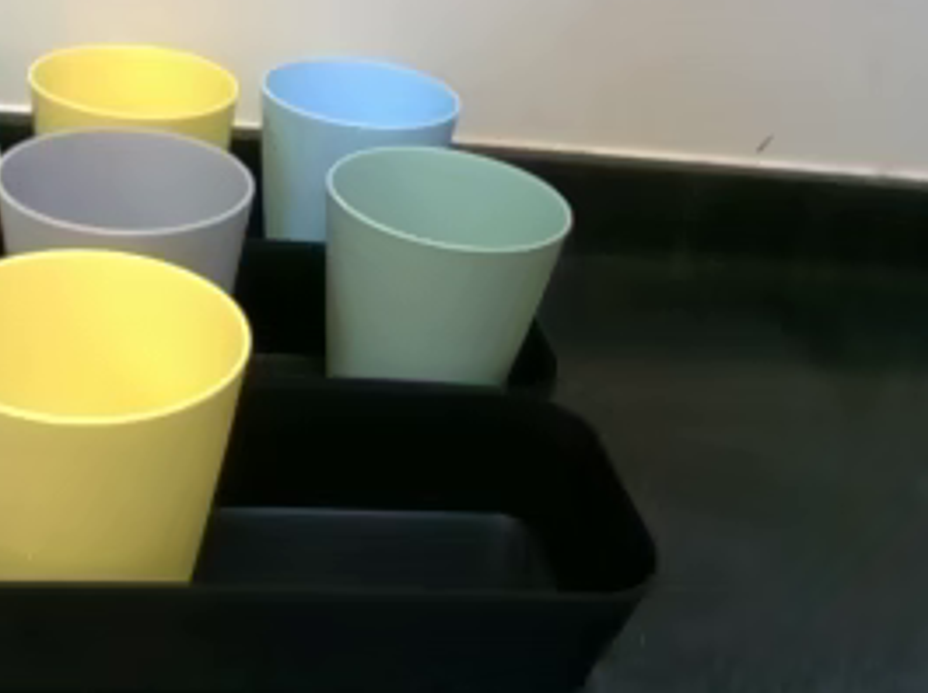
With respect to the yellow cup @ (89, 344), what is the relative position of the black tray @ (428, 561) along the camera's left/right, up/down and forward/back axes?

right by 0.091 m, down by 0.061 m, forward by 0.040 m

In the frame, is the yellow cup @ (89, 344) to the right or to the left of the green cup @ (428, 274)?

left

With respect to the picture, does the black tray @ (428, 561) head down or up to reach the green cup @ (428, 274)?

up

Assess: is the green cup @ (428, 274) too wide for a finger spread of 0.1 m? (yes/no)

no

